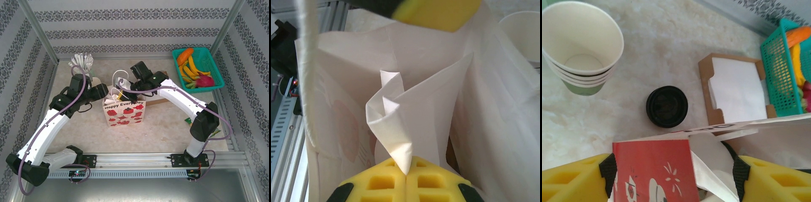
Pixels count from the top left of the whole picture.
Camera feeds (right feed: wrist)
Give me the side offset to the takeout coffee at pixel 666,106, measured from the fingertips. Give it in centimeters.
left 1.8
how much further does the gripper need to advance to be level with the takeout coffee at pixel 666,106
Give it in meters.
0.254
